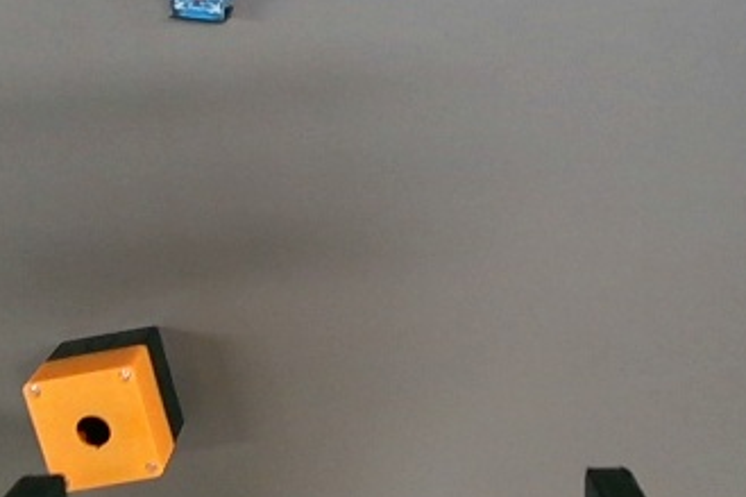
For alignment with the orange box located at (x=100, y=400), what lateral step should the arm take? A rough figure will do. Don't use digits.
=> left by sixteen centimetres
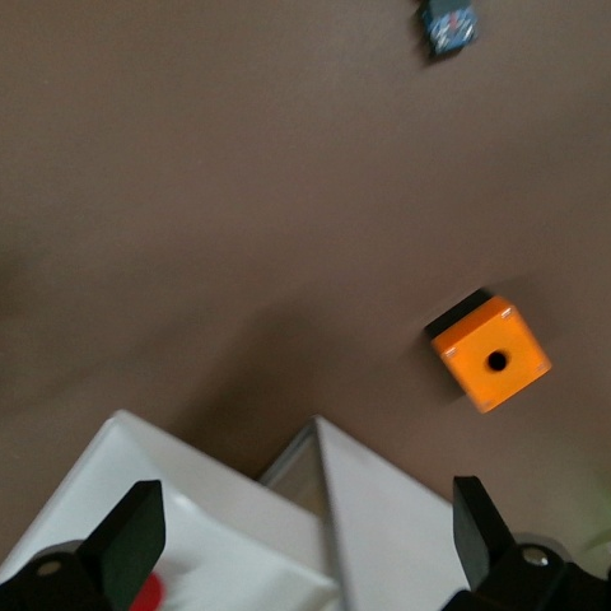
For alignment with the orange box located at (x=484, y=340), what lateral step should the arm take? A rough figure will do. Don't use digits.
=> right by fourteen centimetres
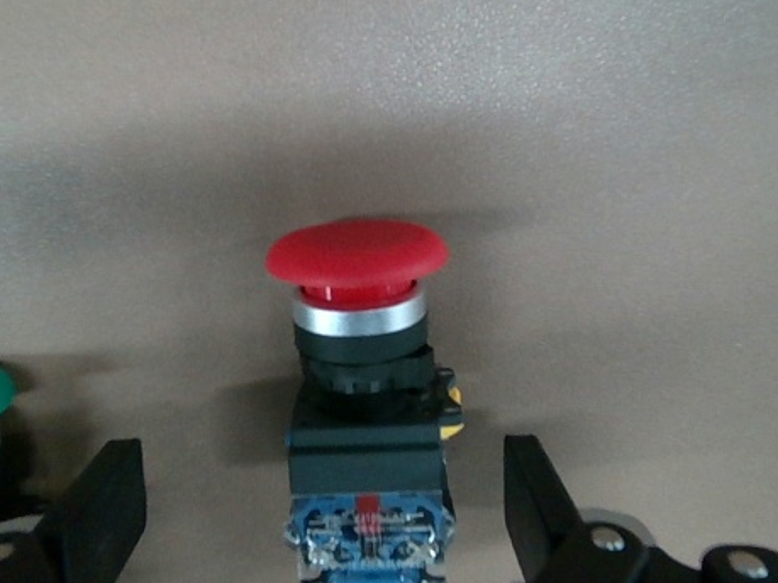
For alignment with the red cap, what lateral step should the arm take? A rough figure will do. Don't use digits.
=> right by one centimetre
